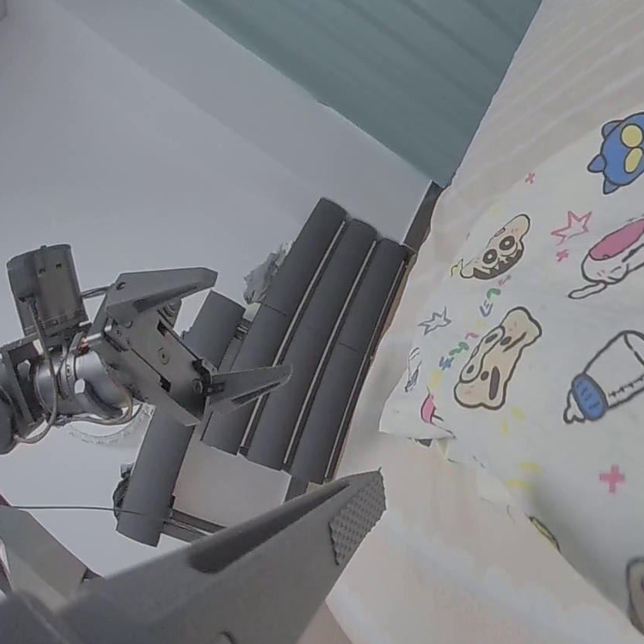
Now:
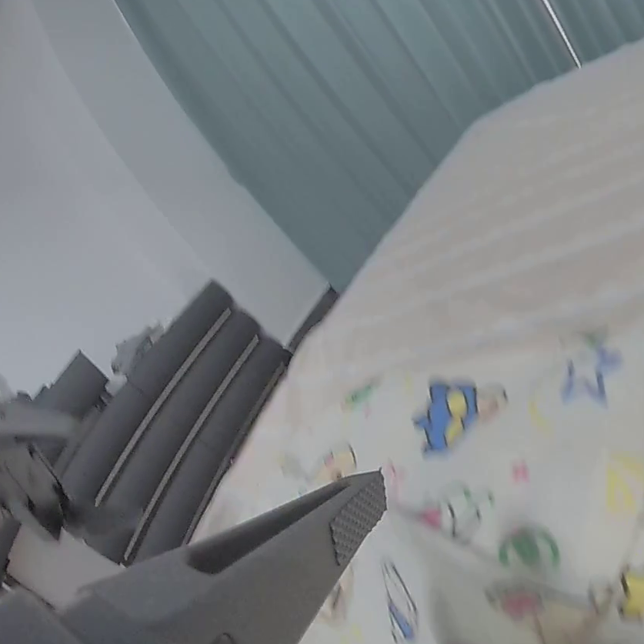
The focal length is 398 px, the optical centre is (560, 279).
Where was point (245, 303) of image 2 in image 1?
[359, 213]
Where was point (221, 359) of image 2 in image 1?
[345, 267]
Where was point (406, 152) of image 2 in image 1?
[489, 34]
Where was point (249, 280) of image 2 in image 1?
[358, 193]
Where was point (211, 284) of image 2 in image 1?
[323, 201]
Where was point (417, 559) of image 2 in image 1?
[634, 270]
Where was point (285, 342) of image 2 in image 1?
[402, 240]
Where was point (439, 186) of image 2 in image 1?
[537, 42]
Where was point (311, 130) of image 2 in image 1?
[389, 34]
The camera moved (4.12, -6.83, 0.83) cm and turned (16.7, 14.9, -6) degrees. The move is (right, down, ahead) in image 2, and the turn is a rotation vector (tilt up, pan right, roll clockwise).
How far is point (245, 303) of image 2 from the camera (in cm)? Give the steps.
Match in image 1: (359, 213)
Lens distortion: too large to triangulate
Depth ≈ 158.3 cm
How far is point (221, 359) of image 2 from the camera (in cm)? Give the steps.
Match in image 1: (345, 267)
Lens distortion: too large to triangulate
Depth ≈ 136.6 cm
